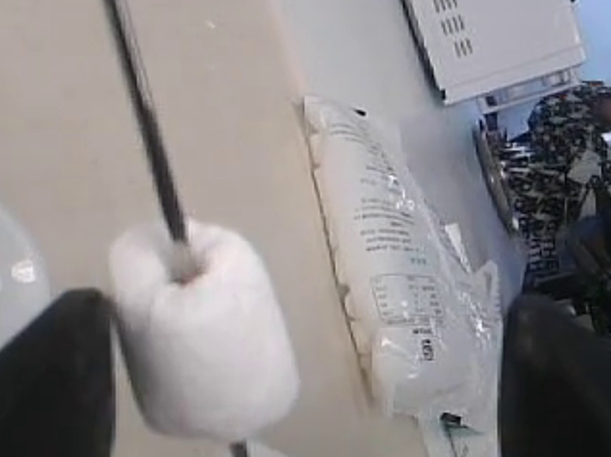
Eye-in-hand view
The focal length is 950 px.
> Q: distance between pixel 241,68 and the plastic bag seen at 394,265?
19.8 cm
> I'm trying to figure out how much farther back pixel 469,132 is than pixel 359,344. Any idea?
112.5 cm
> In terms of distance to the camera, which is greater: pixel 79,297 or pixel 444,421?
pixel 444,421
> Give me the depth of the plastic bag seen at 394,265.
76.2 cm
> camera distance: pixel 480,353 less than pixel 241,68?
no
